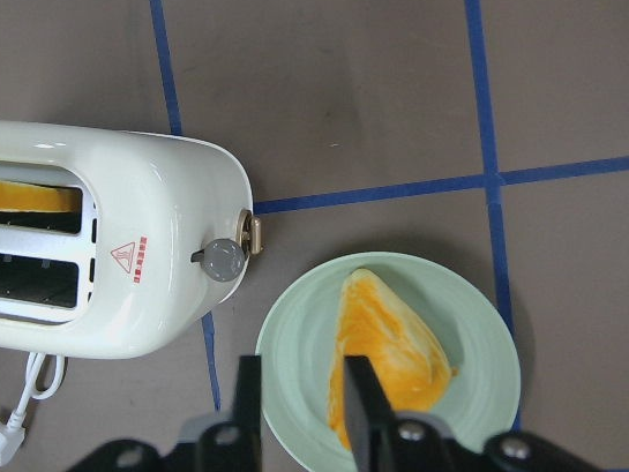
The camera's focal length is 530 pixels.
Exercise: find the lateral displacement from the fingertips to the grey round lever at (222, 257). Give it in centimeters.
3.4 left
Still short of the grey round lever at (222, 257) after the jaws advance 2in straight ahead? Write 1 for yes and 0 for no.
1
